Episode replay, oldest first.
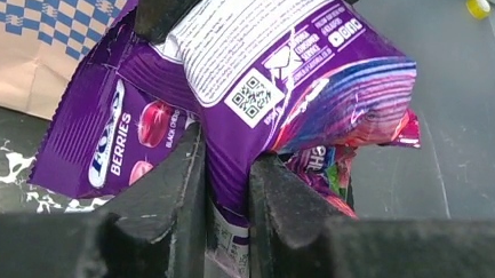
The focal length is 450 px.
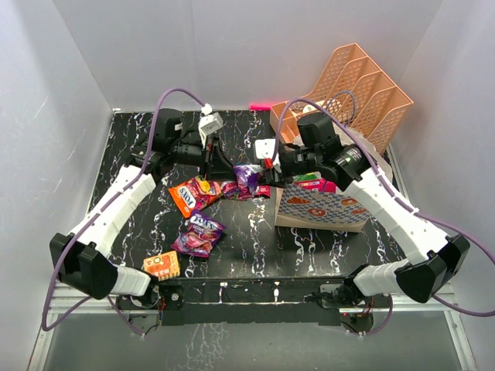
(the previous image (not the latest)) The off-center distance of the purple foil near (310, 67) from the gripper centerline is 22 millimeters right.
